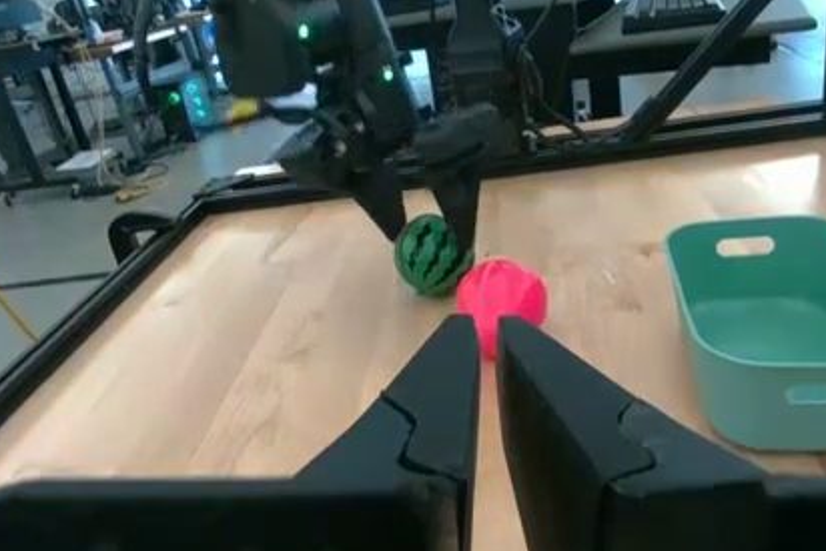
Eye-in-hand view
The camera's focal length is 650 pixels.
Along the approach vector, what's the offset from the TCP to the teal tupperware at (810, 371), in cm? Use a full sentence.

Measured along the approach axis, the fingertips are short of the teal tupperware at (810, 371) by 15.1 cm.

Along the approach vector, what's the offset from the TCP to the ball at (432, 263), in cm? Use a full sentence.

Measured along the approach axis, the fingertips are short of the ball at (432, 263) by 36.0 cm.

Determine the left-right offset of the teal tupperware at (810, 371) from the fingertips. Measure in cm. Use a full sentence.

The off-center distance of the teal tupperware at (810, 371) from the gripper centerline is 15.7 cm right.

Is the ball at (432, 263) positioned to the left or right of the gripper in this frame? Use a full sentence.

Aligning the TCP with the ball at (432, 263) requires a shift to the left.

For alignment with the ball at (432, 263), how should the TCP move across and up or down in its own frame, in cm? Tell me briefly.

It's 1.0 cm left and 13.2 cm down.

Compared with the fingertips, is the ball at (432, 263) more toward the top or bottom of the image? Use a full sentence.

The ball at (432, 263) is nearer the top of the image than the fingertips.

